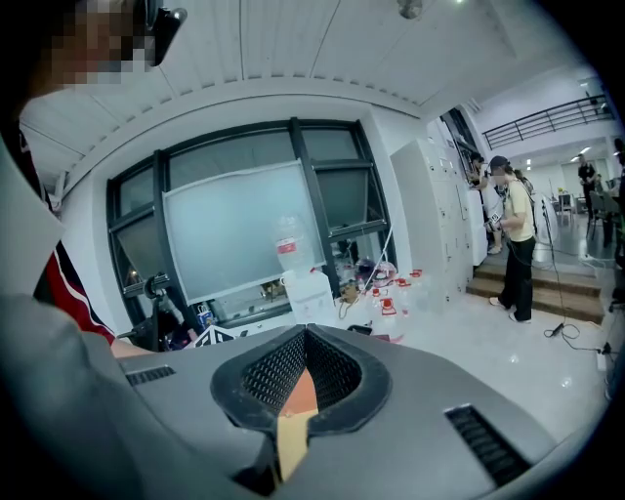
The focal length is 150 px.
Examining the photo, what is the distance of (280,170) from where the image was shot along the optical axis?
1484mm

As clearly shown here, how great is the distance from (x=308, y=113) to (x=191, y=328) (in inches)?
107.86

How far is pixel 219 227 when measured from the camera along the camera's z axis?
1.360 m

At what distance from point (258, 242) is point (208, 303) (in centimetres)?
91.6

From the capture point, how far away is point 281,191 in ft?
4.933

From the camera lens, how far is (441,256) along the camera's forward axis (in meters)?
1.160

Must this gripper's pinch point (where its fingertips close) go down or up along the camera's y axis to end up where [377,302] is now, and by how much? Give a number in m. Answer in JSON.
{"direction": "down", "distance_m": 0.396}

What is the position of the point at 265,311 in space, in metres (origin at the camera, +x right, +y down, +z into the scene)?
(-0.511, 0.663, 1.553)

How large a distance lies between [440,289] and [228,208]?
2.341m

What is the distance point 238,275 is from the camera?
1441 mm

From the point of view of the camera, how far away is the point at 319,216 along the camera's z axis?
1.535 meters

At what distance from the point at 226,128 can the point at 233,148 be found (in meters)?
0.258

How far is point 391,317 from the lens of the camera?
964mm

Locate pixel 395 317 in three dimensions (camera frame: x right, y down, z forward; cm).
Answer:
(63.4, 49.4, 96.5)

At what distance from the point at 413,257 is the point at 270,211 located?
1687mm

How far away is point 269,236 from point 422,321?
182.3 centimetres

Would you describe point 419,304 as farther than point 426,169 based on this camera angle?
Yes

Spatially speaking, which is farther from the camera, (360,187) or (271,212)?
(360,187)

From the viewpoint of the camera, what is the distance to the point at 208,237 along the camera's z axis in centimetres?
133.8

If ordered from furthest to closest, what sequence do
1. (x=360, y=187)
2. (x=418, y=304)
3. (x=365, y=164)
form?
1. (x=360, y=187)
2. (x=365, y=164)
3. (x=418, y=304)

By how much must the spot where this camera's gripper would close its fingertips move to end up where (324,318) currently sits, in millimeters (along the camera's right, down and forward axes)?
(110, 451, 947)

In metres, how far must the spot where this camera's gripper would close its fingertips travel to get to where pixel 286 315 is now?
1.520

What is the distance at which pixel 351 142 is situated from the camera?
1.779m

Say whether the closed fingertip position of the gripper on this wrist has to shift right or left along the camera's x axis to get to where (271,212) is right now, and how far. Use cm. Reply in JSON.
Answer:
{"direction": "left", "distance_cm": 39.9}

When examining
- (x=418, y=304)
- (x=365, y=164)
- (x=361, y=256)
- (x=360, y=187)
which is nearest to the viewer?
(x=418, y=304)

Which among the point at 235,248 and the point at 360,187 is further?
the point at 360,187

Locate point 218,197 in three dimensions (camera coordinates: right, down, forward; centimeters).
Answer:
(-95.5, -55.7, 133.7)
